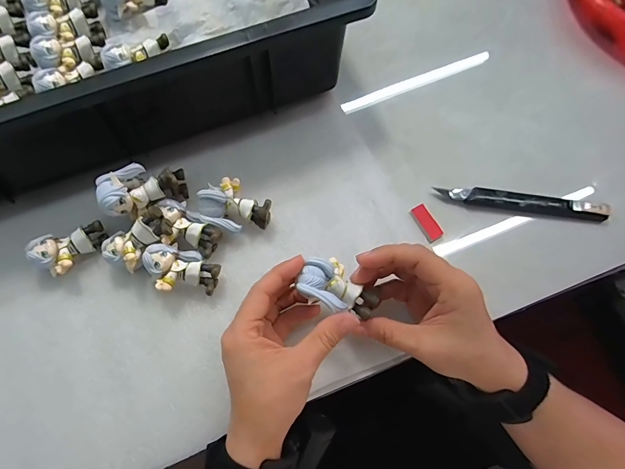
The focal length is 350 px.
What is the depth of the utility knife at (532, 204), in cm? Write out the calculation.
Edges: (434, 191), (610, 214)
True size across the view ≈ 15.9 cm
Size in pixels = √((610 - 434)² + (214 - 191)²) = 177 px
Depth = focal length × true size / size in pixels = 350 × 15.9 / 177 = 31.4 cm
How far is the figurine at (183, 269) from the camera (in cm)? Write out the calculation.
Edges: (142, 262), (219, 278)
True size across the view ≈ 6.6 cm
Size in pixels = √((219 - 142)² + (278 - 262)²) = 79 px
Depth = focal length × true size / size in pixels = 350 × 6.6 / 79 = 29.2 cm
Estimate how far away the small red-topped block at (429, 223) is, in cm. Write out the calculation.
Edges: (415, 206), (438, 239)
True size across the view ≈ 3.6 cm
Size in pixels = √((438 - 415)² + (239 - 206)²) = 40 px
Depth = focal length × true size / size in pixels = 350 × 3.6 / 40 = 31.5 cm
